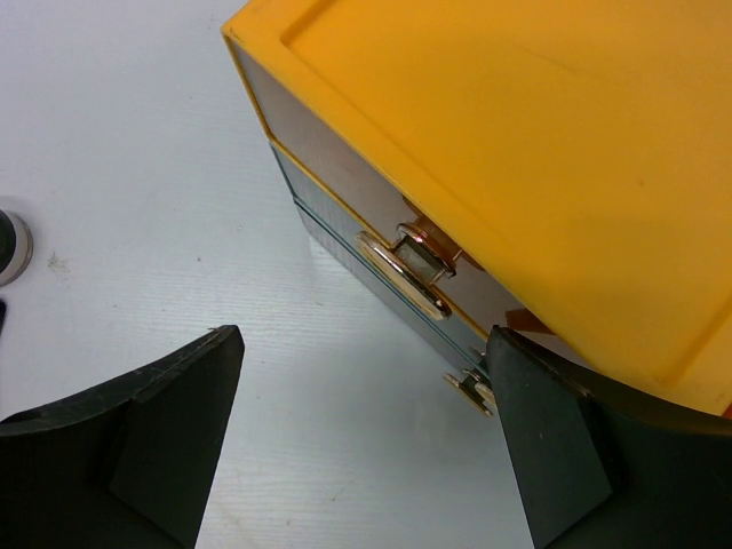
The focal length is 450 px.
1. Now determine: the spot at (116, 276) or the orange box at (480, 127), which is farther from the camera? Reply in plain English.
Checking the spot at (116, 276) against the orange box at (480, 127), the farther from the camera turns out to be the spot at (116, 276).
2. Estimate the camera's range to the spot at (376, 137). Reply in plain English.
The spot at (376, 137) is at a depth of 11.7 centimeters.
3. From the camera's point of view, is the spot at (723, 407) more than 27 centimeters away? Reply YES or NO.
NO
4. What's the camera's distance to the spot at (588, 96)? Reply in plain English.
The camera's distance to the spot at (588, 96) comes out to 12.2 centimeters.
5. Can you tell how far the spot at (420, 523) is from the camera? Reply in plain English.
The spot at (420, 523) appears at a camera distance of 32.3 centimeters.
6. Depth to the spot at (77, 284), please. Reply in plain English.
In this image, the depth of the spot at (77, 284) is roughly 33.7 centimeters.
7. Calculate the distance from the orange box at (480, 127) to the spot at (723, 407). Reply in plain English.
Measured point to point, the orange box at (480, 127) and the spot at (723, 407) are 9.2 centimeters apart.
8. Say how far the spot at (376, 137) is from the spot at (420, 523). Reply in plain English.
The distance of the spot at (376, 137) from the spot at (420, 523) is about 30.0 centimeters.
